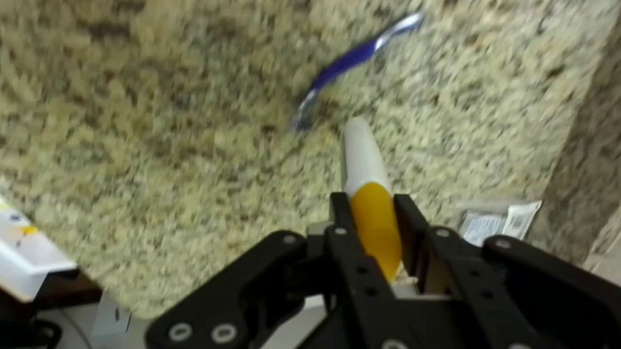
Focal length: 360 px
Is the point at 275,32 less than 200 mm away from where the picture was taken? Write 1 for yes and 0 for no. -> 0
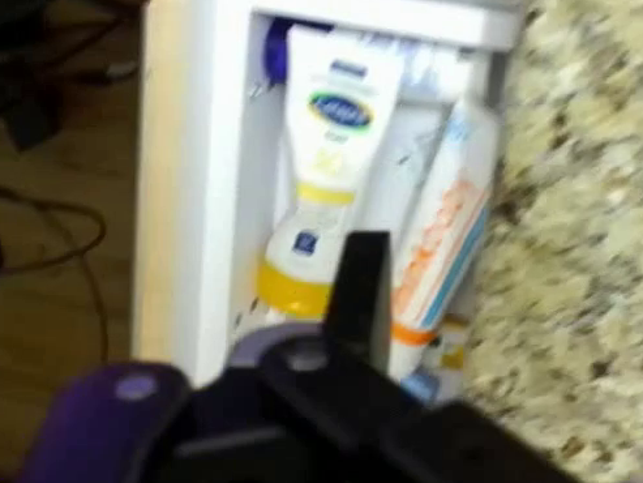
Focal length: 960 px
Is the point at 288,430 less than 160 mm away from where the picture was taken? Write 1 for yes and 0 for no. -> 1
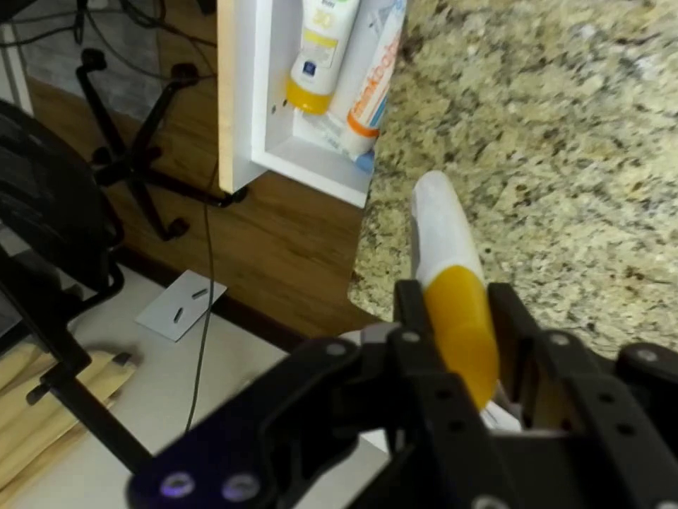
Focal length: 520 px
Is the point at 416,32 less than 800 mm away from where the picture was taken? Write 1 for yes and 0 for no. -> 1
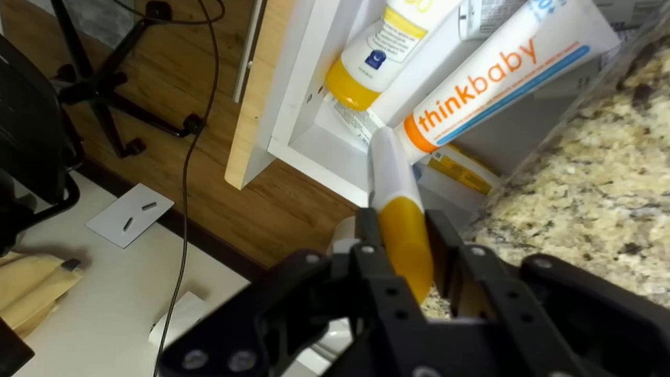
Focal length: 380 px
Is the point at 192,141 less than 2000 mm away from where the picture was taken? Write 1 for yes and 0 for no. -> 1
